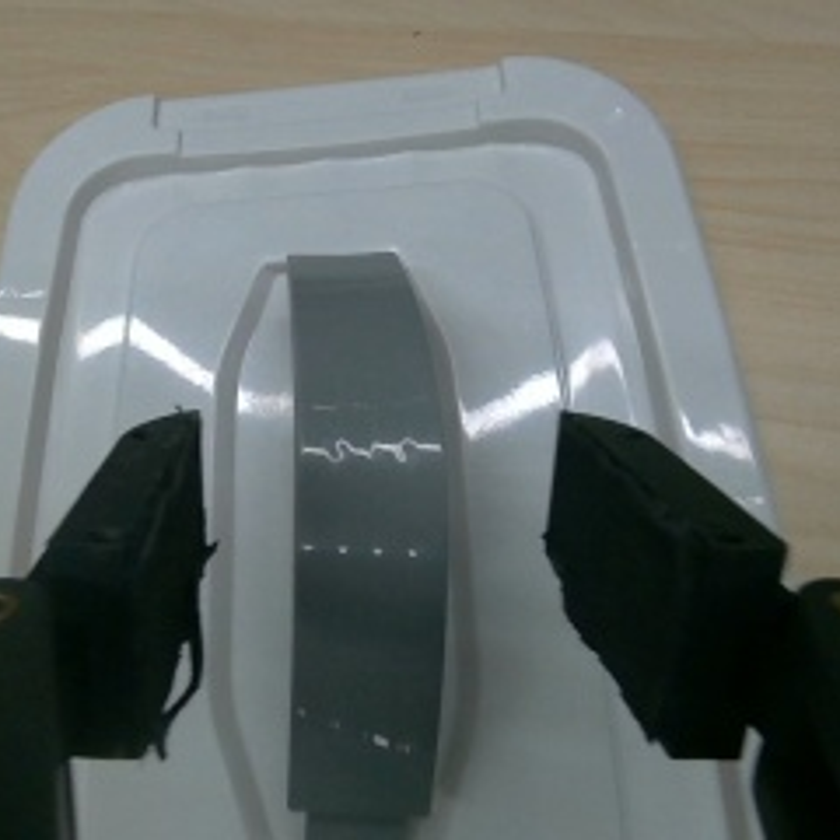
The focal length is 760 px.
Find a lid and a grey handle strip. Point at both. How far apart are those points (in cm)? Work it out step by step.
Lid: pixel (99, 225), depth: about 20.0 cm
Grey handle strip: pixel (365, 383), depth: about 13.2 cm
Offset in the image plane: about 7.9 cm
Depth offset = 20.0 - 13.2 = 6.8 cm
Distance = sqrt(offset in the image plane^2 + depth offset^2) = sqrt(7.9^2 + 6.8^2) = 10.4 cm
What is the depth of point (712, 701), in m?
0.07
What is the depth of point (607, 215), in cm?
18.5
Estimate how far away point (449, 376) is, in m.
0.17
